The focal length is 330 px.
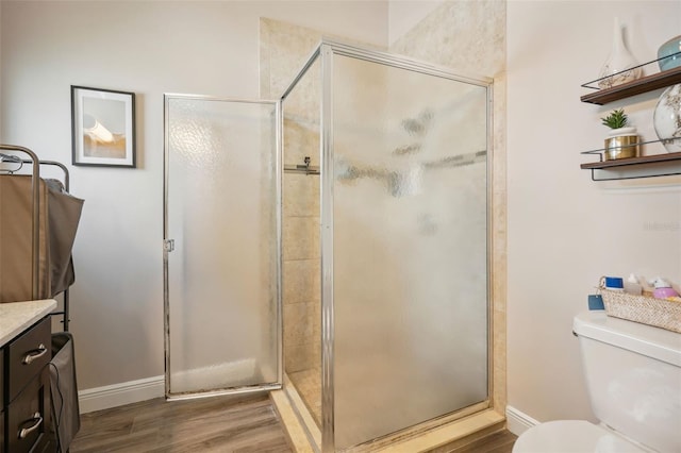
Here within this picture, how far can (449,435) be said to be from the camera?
5.11ft

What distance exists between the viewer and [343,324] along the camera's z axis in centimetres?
142

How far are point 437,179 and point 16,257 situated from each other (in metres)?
1.68

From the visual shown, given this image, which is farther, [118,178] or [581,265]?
[118,178]

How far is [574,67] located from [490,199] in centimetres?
67

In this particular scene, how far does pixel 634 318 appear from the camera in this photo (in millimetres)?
1103

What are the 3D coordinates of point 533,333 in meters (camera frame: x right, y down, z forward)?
(0.93, 0.51, 1.58)

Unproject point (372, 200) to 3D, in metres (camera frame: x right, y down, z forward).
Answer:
(0.14, -0.12, 1.45)

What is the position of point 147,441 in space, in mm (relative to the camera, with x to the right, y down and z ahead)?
(-968, 1080, 1642)

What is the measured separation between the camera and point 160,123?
200cm

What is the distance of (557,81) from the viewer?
1.46 meters

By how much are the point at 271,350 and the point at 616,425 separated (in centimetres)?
169

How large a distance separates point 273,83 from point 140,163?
3.23 feet

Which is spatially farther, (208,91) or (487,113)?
(208,91)

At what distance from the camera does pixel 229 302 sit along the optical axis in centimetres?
204

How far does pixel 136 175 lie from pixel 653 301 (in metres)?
2.46

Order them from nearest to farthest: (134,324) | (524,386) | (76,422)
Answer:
1. (76,422)
2. (524,386)
3. (134,324)

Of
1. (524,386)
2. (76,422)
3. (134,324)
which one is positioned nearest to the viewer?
(76,422)

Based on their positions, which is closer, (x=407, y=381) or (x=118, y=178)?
(x=407, y=381)

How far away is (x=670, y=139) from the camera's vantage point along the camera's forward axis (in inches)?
40.9

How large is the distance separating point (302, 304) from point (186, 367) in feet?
2.53

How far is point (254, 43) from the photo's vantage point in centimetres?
217

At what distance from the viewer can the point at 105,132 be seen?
6.13ft
